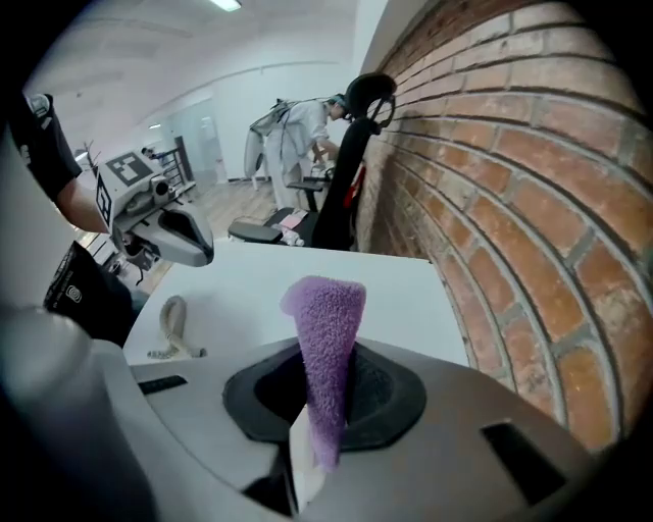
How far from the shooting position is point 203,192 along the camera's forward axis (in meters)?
2.743

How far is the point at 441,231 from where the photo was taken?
29.2cm

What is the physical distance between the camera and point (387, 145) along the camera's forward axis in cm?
66.0

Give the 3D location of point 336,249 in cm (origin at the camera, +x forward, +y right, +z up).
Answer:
(71.4, 3.4, 4.8)

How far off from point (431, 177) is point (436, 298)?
0.972 feet

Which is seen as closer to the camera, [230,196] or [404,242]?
[404,242]

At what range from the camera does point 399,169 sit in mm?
519

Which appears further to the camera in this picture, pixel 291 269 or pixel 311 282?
pixel 291 269

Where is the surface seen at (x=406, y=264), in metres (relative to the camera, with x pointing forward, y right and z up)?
(0.308, 0.165, -0.011)

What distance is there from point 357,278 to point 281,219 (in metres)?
0.820

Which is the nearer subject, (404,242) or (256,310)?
(256,310)

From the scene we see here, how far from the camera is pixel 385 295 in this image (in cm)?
25.5

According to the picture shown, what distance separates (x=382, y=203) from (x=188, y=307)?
2.716 feet

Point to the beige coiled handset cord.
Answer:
[172,327]

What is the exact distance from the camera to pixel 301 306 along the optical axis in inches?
3.26

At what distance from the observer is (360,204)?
4.506ft

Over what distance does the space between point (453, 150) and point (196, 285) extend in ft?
1.933

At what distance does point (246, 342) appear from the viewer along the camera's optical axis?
188 millimetres
